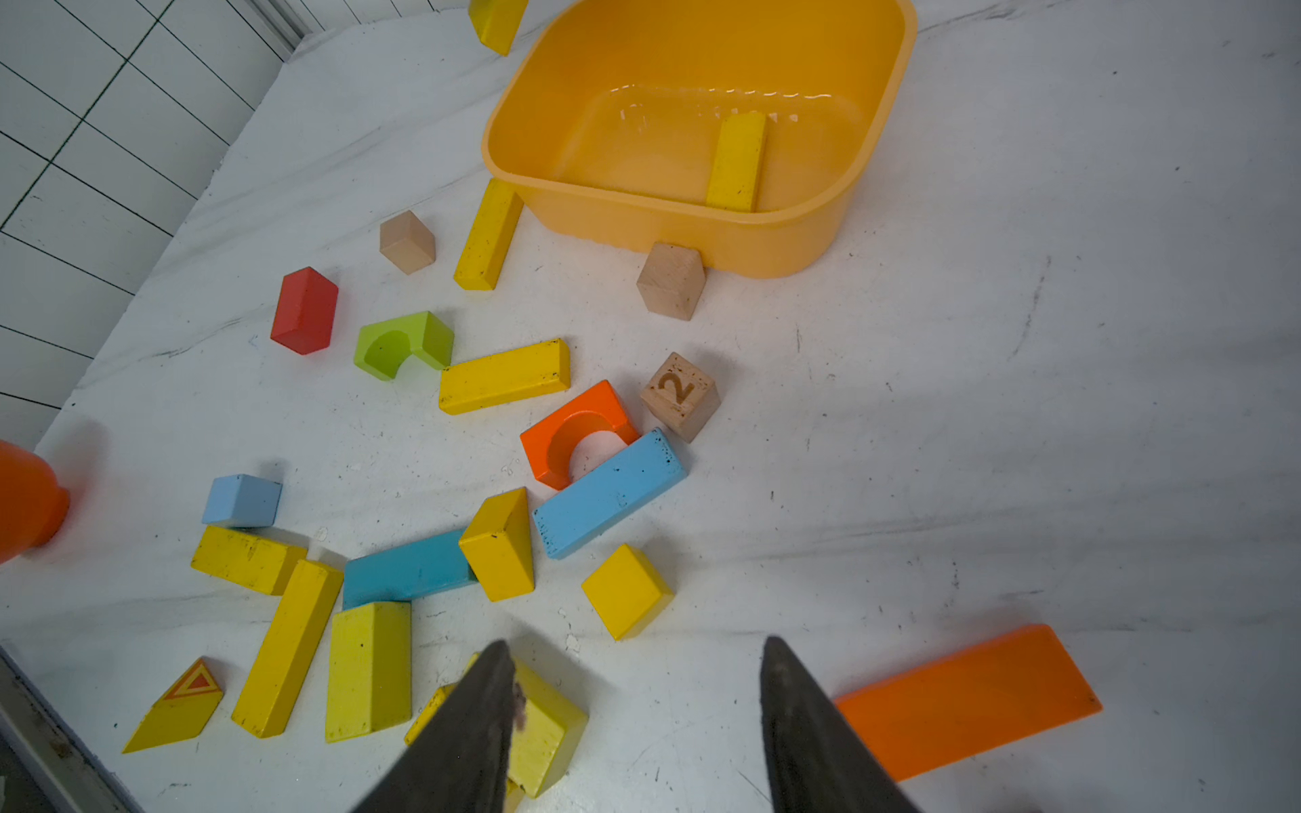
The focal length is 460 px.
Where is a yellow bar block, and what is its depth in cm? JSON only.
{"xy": [291, 641], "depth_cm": 27.9}
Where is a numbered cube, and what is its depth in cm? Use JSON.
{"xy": [679, 396], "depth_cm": 24.1}
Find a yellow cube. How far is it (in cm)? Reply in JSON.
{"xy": [625, 588], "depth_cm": 21.6}
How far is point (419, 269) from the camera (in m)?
0.384
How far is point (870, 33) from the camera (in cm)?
26.2
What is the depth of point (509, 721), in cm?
9.3
